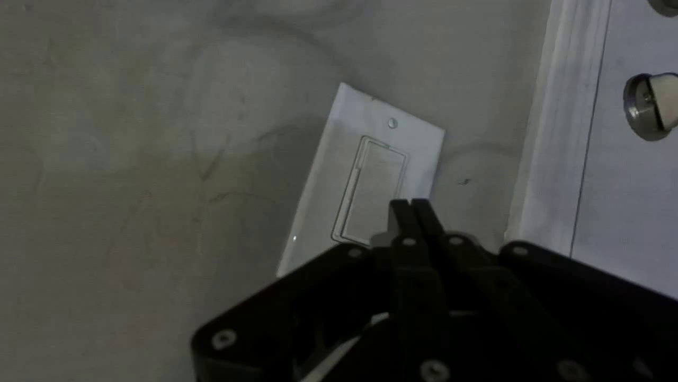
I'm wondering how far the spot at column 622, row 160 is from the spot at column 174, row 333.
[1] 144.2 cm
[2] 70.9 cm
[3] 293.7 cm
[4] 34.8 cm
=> [4] 34.8 cm
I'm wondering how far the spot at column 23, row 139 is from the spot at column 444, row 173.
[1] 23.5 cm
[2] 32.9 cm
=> [1] 23.5 cm
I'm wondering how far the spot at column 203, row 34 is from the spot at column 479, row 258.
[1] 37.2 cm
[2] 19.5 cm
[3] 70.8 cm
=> [2] 19.5 cm
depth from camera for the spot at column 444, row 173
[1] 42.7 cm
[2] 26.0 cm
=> [2] 26.0 cm
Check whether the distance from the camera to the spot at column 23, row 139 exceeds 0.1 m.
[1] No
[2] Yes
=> [2] Yes
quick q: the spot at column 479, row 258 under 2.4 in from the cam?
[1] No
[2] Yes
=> [1] No
